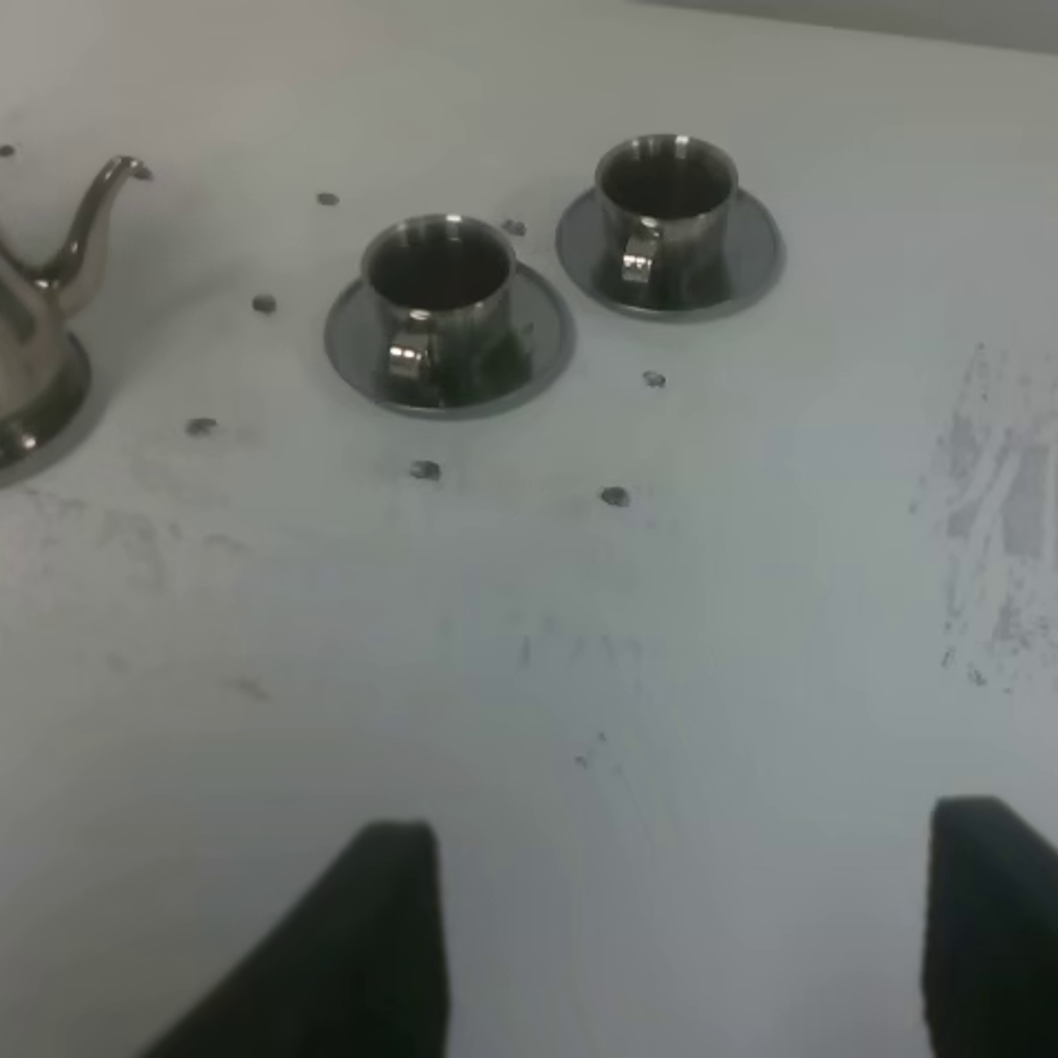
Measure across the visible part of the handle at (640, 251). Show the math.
Real span ≈ 2.1 cm
Edges: (632, 283), (646, 232)
Span in the image = √((646 - 632)² + (283 - 232)²) = 53 px
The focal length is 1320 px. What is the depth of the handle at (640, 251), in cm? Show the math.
Distance from the camera = focal length × real span / span in the image = 1320 × 2.1 / 53 = 52.3 cm
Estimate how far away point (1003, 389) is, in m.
0.511
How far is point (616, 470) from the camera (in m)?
0.482
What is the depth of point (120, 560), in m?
0.454
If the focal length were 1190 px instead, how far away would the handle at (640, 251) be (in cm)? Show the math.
Distance from the camera = focal length × real span / span in the image = 1190 × 2.1 / 53 = 47.2 cm
